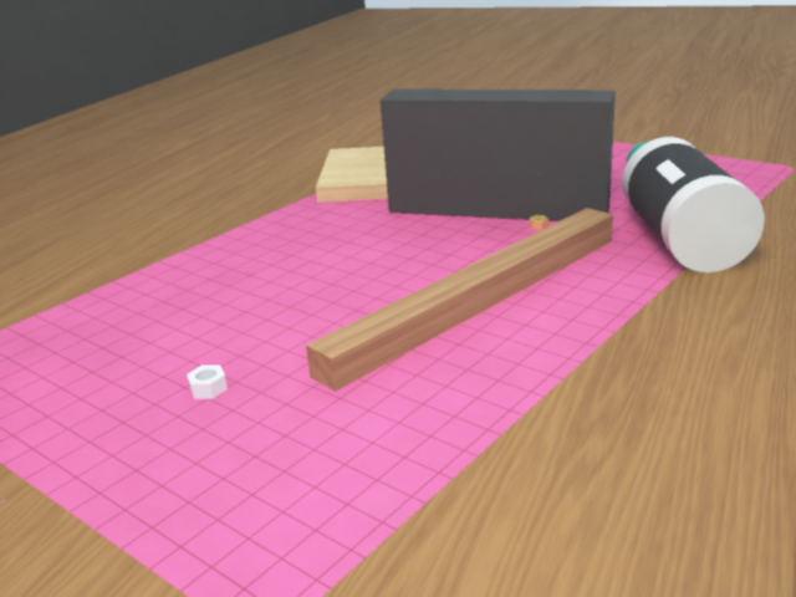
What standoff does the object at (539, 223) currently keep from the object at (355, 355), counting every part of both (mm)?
33

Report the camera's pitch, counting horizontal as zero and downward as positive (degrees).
27

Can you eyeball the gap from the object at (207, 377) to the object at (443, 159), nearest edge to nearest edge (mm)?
276

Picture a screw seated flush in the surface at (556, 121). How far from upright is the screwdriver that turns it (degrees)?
90

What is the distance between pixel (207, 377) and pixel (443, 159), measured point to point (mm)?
293

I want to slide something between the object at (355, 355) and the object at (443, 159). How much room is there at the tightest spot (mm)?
23

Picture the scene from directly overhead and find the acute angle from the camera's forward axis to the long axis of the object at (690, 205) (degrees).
1

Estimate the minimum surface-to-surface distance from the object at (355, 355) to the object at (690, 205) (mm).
20

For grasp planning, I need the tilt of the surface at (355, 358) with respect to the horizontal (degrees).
90

